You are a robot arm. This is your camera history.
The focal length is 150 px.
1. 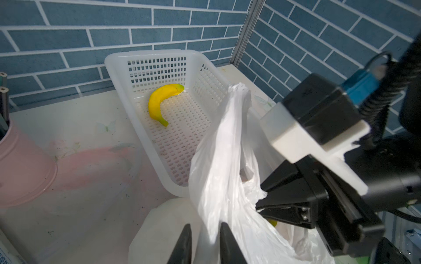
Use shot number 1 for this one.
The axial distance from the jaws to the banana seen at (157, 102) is 33.5 centimetres.
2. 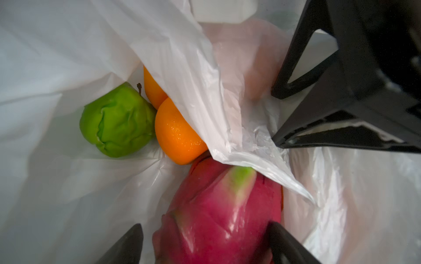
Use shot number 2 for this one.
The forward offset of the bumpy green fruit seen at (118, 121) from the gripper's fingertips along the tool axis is 5.0 centimetres.
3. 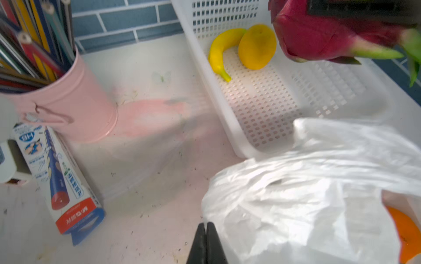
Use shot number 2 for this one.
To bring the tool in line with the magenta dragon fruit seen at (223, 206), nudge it right.
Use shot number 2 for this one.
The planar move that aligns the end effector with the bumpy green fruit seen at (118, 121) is 6.6 centimetres left and 5.1 centimetres up.
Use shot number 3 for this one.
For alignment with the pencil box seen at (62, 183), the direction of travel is left.
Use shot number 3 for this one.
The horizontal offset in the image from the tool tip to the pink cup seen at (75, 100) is 16.2 centimetres left.
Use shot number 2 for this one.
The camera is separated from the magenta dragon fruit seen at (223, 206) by 8.7 centimetres.
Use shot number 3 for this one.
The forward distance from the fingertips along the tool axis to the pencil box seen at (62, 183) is 11.0 centimetres.
